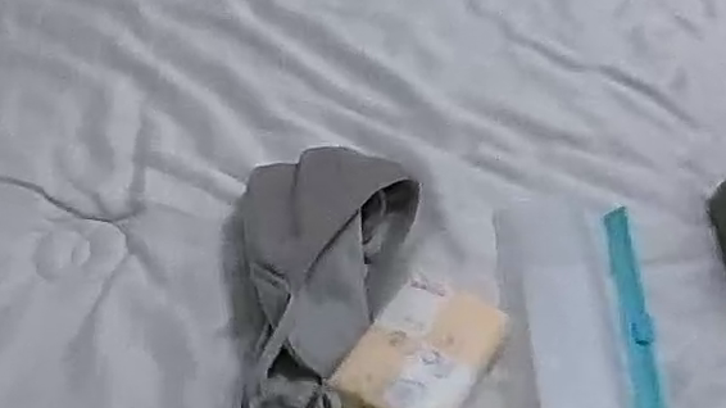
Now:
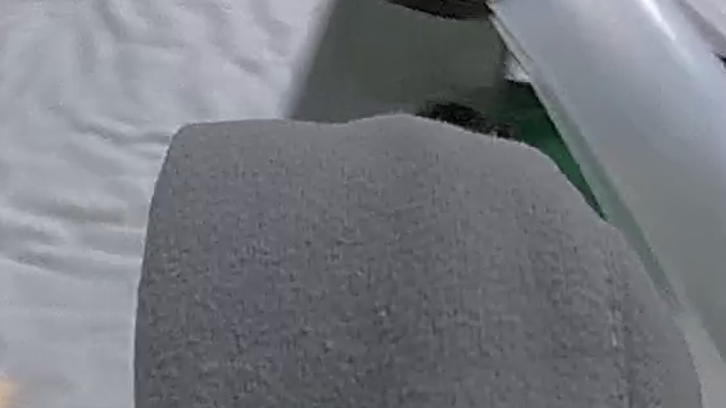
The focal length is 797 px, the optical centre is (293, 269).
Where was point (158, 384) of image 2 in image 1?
moved
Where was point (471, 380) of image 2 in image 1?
out of view
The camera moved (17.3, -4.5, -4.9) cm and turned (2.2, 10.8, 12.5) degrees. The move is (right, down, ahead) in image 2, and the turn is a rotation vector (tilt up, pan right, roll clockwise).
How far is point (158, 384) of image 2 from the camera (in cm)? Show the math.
Match in image 1: it moved, so can't triangulate
Estimated depth ≈ 7.5 cm
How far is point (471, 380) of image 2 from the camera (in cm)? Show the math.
Match in image 1: out of view, so can't triangulate
Estimated depth ≈ 7.0 cm
